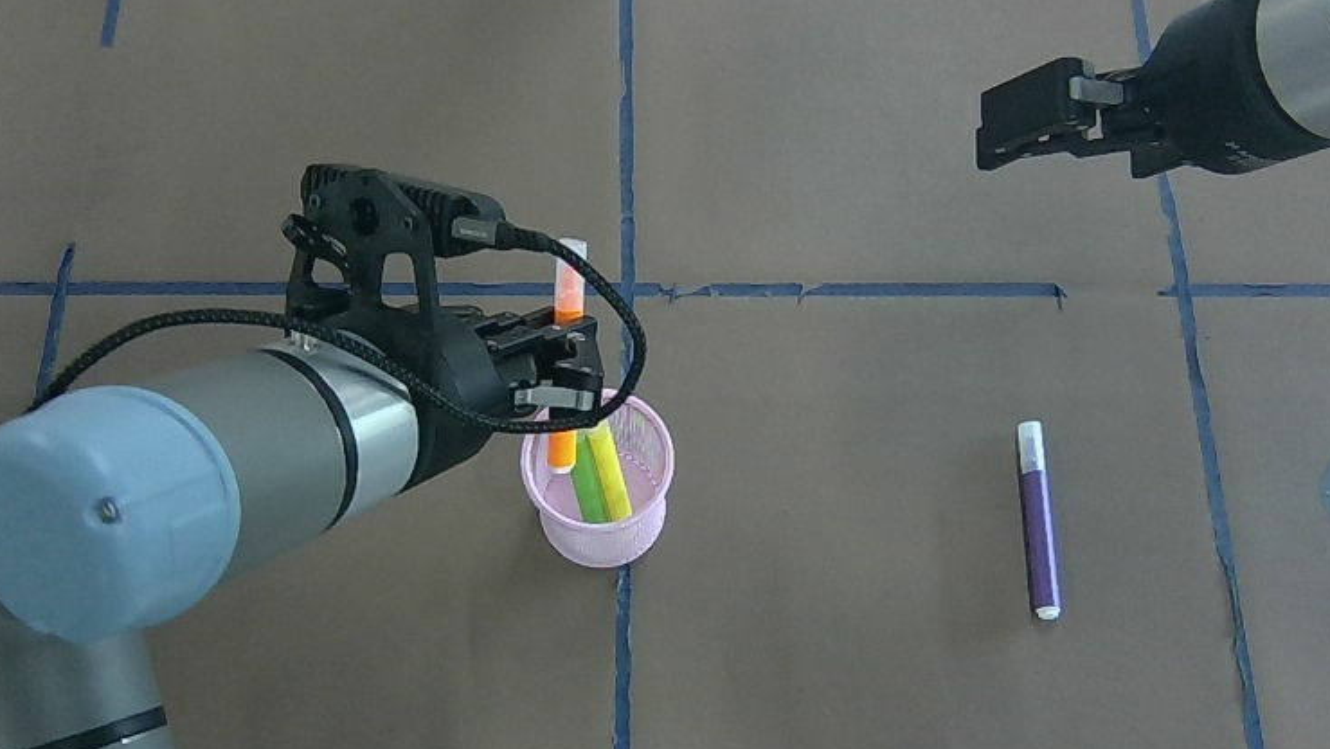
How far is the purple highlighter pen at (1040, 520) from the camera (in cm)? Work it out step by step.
Real size ≈ 13.6 cm
Edge pixels: (1032, 419), (1049, 620)
Apparent size = √((1049 - 1032)² + (620 - 419)²) = 202 px
Focal length ≈ 1260 px
Distance = focal length × real size / apparent size = 1260 × 13.6 / 202 = 84.8 cm
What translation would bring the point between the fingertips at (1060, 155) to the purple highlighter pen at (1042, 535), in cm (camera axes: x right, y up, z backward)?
4.5, -21.0, -17.5
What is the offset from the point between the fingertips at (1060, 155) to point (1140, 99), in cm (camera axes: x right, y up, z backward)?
-0.4, -0.3, 11.7
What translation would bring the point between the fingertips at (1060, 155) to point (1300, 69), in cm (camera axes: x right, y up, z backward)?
2.4, -1.3, 19.5
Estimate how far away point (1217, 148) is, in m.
0.515
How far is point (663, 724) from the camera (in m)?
0.790
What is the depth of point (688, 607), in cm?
81.8
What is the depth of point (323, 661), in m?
0.802
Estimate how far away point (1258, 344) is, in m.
0.891
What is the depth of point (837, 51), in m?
0.975
